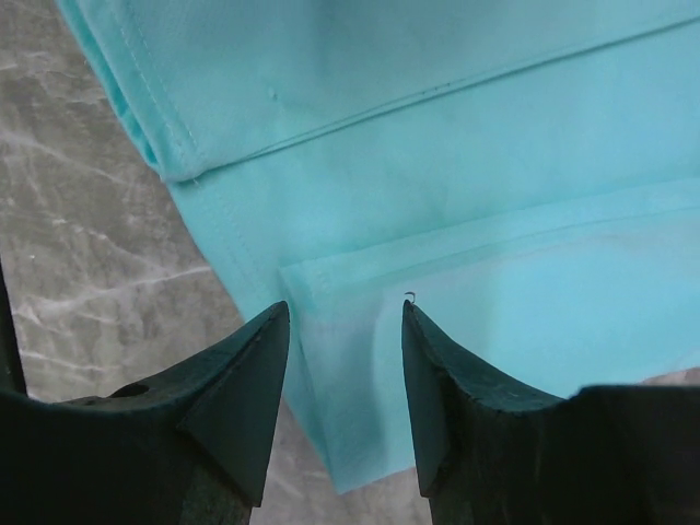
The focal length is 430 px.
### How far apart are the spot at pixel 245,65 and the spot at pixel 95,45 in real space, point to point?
About 5.1 cm.

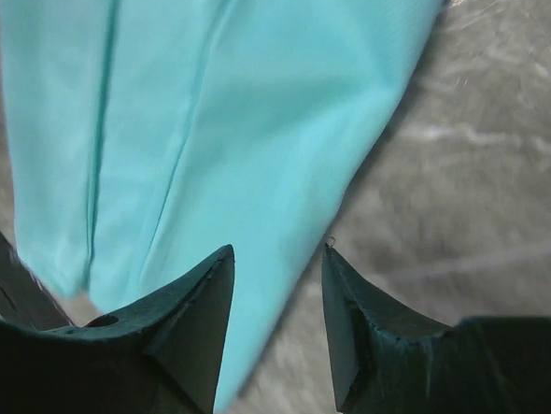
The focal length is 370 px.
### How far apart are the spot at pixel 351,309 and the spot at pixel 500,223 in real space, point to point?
About 9.5 cm.

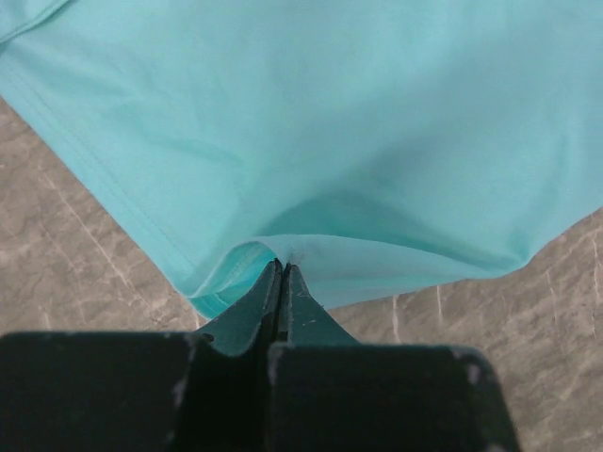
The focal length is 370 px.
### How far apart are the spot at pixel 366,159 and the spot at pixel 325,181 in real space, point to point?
About 2.7 cm.

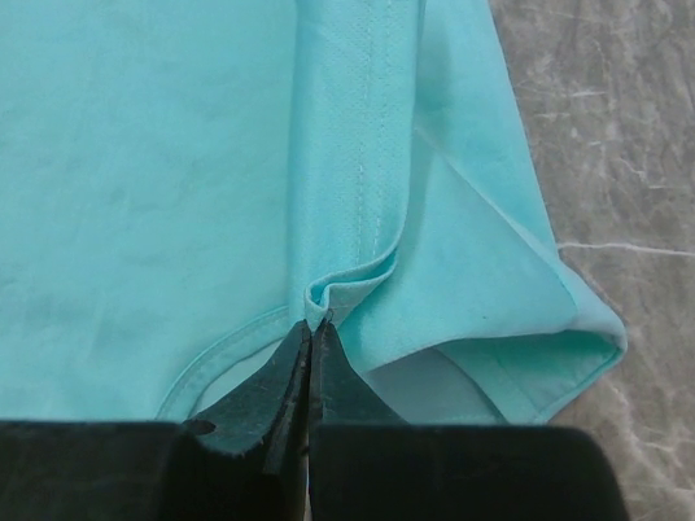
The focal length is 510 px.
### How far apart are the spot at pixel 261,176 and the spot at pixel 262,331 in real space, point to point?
About 7.2 cm.

